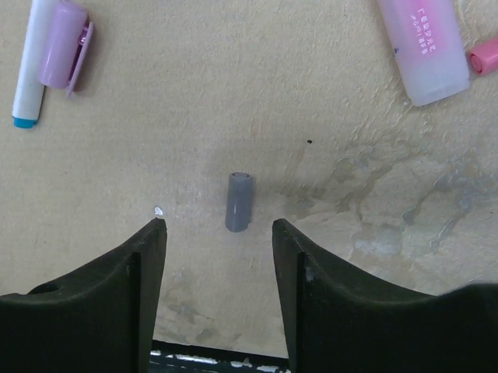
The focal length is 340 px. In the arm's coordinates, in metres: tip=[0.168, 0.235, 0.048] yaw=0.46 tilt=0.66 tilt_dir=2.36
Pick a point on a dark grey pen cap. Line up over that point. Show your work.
Dark grey pen cap: pixel (240, 184)
Spot straight below the gripper: (234, 204)
Error right in the picture ≈ 0.003 m
Error up in the picture ≈ 0.012 m
Picture right, in the arm's axes = (cos(yaw), sin(yaw)) = (cos(0.46), sin(0.46)) = (0.896, 0.444)
Picture up, in the arm's axes = (-sin(yaw), cos(yaw)) = (-0.444, 0.896)
Move = error right × picture right + error up × picture up = 0.003 × (0.896, 0.444) + 0.012 × (-0.444, 0.896) = (-0.003, 0.012) m
Target = tip + move = (0.168, 0.235) + (-0.003, 0.012) = (0.165, 0.247) m
Length of the move = √((-0.003)² + 0.012²) = 0.012 m
Lined up before the move (within 0.02 m)? 0.012 < 0.02, so yes
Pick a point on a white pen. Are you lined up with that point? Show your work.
White pen: pixel (27, 104)
Spot straight below the gripper: (234, 204)
Error right in the picture ≈ -0.115 m
Error up in the picture ≈ 0.054 m
Picture right, in the arm's axes = (cos(yaw), sin(yaw)) = (cos(0.46), sin(0.46)) = (0.896, 0.444)
Picture up, in the arm's axes = (-sin(yaw), cos(yaw)) = (-0.444, 0.896)
Move = error right × picture right + error up × picture up = -0.115 × (0.896, 0.444) + 0.054 × (-0.444, 0.896) = (-0.127, -0.003) m
Target = tip + move = (0.168, 0.235) + (-0.127, -0.003) = (0.041, 0.232) m
Length of the move = √((-0.127)² + (-0.003)²) = 0.127 m
Lined up (within 0.02 m)? 0.127 ≥ 0.02, so no
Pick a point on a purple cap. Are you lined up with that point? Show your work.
Purple cap: pixel (71, 29)
Spot straight below the gripper: (234, 204)
Error right in the picture ≈ -0.075 m
Error up in the picture ≈ 0.088 m
Picture right, in the arm's axes = (cos(yaw), sin(yaw)) = (cos(0.46), sin(0.46)) = (0.896, 0.444)
Picture up, in the arm's axes = (-sin(yaw), cos(yaw)) = (-0.444, 0.896)
Move = error right × picture right + error up × picture up = -0.075 × (0.896, 0.444) + 0.088 × (-0.444, 0.896) = (-0.106, 0.046) m
Target = tip + move = (0.168, 0.235) + (-0.106, 0.046) = (0.062, 0.281) m
Length of the move = √((-0.106)² + 0.046²) = 0.116 m
Lined up (within 0.02 m)? 0.116 ≥ 0.02, so no
